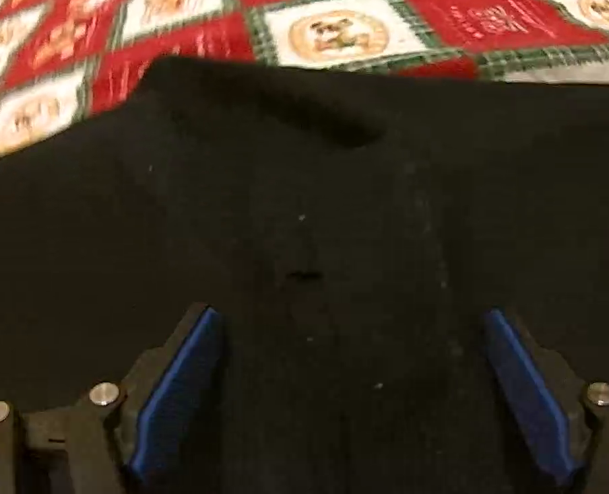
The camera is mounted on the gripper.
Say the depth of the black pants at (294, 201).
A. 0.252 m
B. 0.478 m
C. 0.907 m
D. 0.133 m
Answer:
D
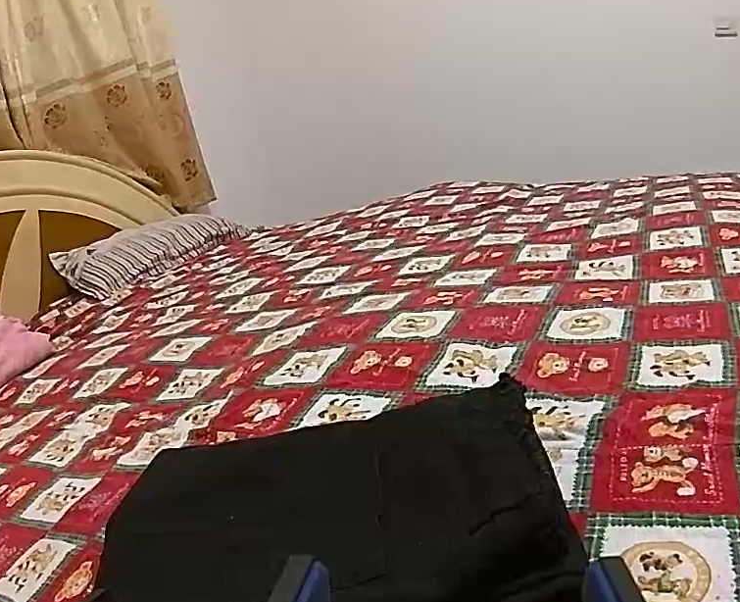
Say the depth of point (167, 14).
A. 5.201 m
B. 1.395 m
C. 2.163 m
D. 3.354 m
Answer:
C
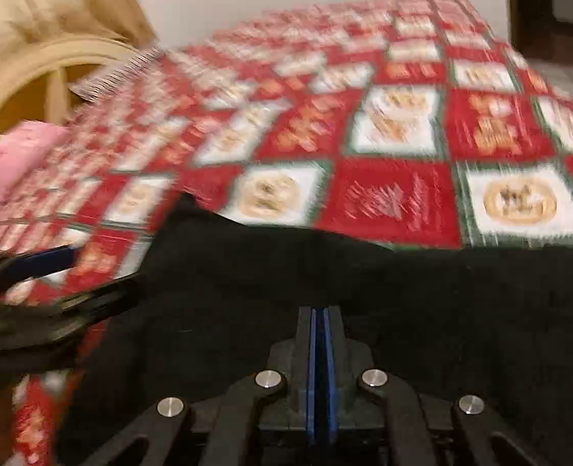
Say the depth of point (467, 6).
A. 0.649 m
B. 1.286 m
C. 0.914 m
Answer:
A
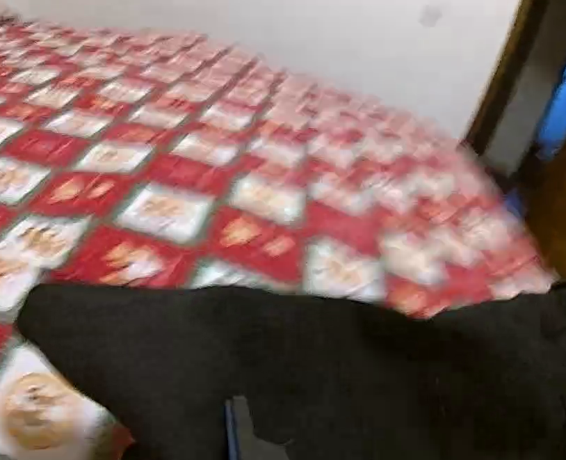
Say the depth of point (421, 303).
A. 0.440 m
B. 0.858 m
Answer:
A
